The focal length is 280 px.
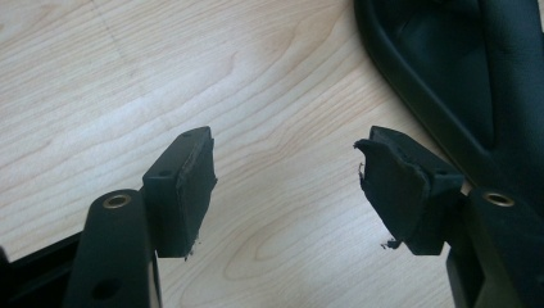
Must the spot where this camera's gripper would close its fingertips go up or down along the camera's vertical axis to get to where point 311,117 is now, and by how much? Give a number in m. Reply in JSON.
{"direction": "up", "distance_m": 0.021}

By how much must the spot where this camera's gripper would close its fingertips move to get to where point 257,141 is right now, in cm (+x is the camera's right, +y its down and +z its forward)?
(-1.5, -0.4, 8.1)

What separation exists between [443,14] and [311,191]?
158mm

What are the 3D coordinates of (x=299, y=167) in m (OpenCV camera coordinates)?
(0.018, 0.009, 0.187)

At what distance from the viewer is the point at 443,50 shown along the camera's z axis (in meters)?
0.194

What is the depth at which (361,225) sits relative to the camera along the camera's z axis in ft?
0.597

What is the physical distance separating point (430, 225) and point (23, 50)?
0.260 metres

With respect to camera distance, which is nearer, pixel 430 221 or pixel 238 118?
pixel 430 221

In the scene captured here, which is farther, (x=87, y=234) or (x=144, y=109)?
(x=144, y=109)

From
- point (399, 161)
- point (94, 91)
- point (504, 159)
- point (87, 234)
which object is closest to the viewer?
point (87, 234)

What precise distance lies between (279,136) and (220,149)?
0.134ft

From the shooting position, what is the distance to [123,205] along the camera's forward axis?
0.071 meters

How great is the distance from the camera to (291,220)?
0.180 meters

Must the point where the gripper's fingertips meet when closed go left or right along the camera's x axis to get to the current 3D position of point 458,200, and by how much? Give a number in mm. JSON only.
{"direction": "right", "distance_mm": 47}

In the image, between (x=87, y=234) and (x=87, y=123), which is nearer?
(x=87, y=234)

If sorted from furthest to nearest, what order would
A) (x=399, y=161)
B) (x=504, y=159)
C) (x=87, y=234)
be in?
1. (x=504, y=159)
2. (x=399, y=161)
3. (x=87, y=234)

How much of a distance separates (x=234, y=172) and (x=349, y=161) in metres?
0.079

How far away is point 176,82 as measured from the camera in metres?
0.194

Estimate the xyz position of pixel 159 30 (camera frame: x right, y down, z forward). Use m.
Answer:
(-0.082, -0.090, 0.201)

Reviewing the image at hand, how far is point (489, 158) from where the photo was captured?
0.168m

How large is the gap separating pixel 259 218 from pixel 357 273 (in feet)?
0.232

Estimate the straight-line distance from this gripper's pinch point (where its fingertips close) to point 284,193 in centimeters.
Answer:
8.1

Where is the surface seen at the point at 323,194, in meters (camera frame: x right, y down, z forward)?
(0.034, 0.027, 0.185)

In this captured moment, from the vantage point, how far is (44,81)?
187mm

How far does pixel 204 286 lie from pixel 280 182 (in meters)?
0.078

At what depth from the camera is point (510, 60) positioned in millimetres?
154

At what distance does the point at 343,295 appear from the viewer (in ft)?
0.563
